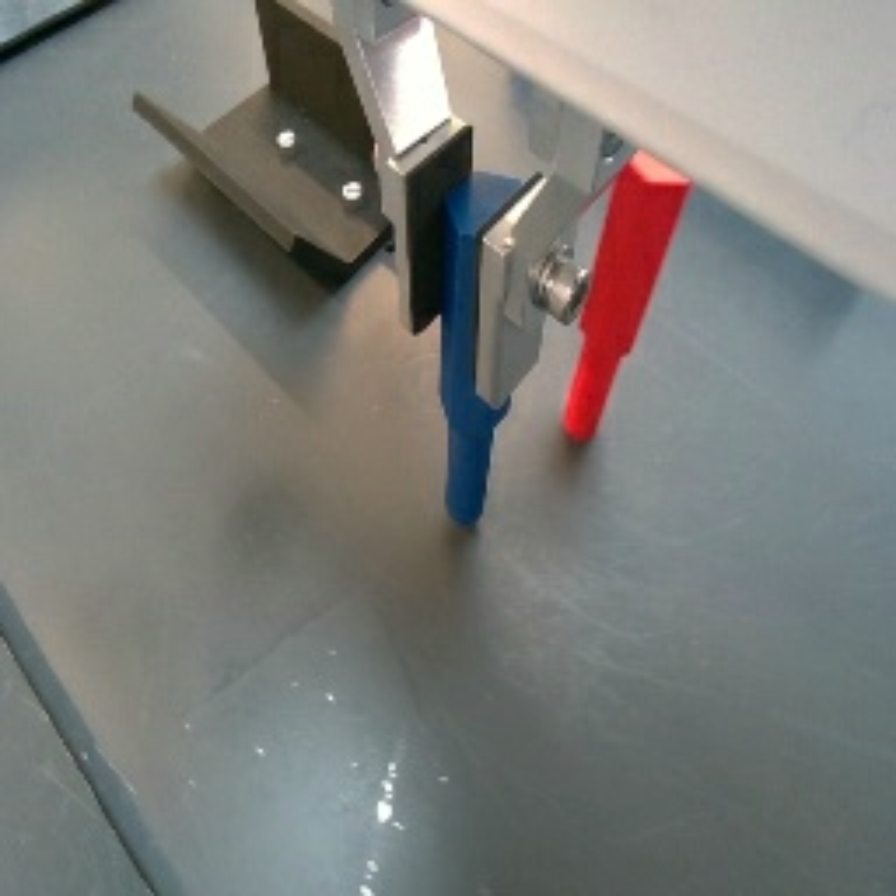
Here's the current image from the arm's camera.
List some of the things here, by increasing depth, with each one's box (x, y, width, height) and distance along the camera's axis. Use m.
1. red plastic peg: [564, 150, 126, 291], 0.152 m
2. black metal bracket: [133, 0, 259, 276], 0.297 m

